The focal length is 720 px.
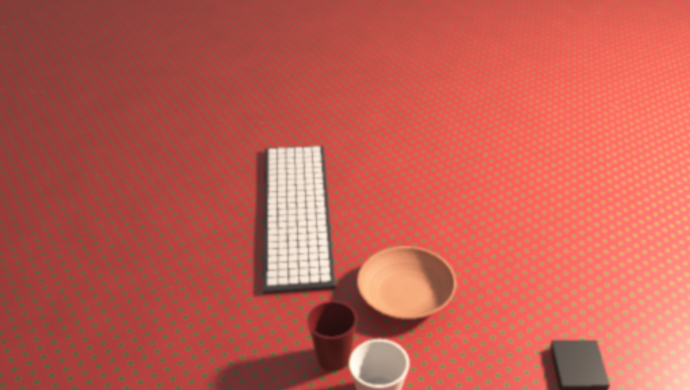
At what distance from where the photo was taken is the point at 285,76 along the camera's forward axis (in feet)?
6.24

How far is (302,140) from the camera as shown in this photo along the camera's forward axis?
168.3 cm

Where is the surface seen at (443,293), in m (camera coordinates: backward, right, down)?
(-1.284, 0.179, 0.178)

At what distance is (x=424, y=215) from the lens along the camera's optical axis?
4.833 feet

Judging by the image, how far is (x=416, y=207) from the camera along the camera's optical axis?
1.49m

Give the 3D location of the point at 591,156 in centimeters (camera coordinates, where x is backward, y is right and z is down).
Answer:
(-162.6, 57.2, -9.1)

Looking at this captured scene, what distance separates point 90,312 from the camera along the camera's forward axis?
129.2 cm

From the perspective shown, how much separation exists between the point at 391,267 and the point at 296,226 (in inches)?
8.40

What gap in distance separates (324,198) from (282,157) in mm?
165

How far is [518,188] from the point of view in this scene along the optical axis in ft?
5.04

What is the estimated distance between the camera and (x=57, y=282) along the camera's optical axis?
134.9cm

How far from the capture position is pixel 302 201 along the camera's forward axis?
1.49 m

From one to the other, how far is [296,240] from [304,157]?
0.27m

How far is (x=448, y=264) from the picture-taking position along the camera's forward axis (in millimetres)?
1310

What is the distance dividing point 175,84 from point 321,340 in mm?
984

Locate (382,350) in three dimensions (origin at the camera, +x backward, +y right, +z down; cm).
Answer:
(-113.1, 6.0, 24.6)
